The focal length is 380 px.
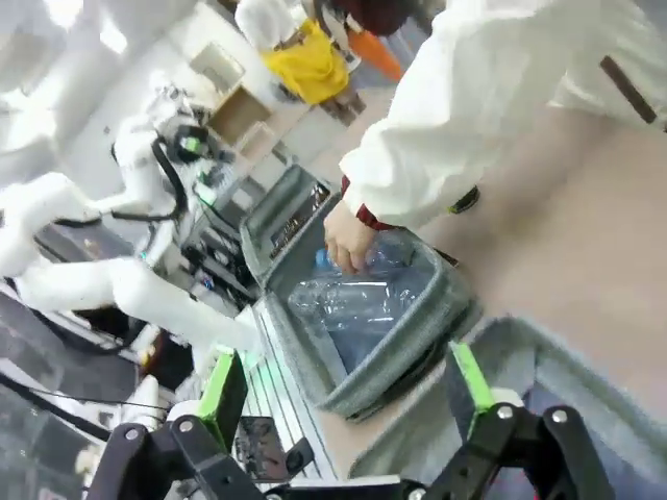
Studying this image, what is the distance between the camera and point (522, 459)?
9.0 cm

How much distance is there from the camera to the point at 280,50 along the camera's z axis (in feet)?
6.642

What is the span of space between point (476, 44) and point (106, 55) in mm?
4334

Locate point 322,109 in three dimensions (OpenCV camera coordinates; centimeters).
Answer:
(-7.7, -97.9, 236.7)

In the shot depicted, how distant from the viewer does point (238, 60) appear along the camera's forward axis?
4.665 metres

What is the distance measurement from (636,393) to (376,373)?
0.260m

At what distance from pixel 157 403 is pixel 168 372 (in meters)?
1.258

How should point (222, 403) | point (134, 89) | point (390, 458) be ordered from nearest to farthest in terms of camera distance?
point (222, 403) < point (390, 458) < point (134, 89)

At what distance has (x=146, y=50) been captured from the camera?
408.3cm

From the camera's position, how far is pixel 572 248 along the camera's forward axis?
365mm

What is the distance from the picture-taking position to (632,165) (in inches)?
13.73

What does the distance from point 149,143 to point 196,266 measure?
1.543 m

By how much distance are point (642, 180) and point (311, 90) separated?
7.046ft

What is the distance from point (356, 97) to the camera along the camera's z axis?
236.8 centimetres

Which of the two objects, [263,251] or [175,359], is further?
[175,359]

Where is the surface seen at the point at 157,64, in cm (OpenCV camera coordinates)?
(-235.8, -260.2, 423.0)

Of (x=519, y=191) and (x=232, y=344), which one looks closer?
(x=519, y=191)

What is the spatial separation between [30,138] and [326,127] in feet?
9.462

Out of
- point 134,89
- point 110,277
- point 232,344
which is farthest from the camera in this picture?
point 134,89

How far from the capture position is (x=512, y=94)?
0.317 m

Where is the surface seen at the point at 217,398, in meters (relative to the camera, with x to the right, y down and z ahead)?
(-0.038, 0.046, 0.114)

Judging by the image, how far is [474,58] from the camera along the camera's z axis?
308mm

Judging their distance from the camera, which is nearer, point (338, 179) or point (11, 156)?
point (338, 179)
